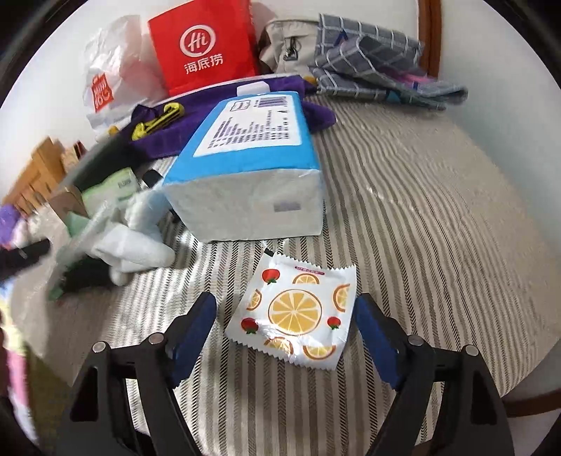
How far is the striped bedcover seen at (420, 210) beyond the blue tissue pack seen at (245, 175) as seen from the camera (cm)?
About 5.0 cm
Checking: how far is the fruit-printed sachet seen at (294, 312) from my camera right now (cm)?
About 11.5 cm
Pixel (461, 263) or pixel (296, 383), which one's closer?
Pixel (296, 383)
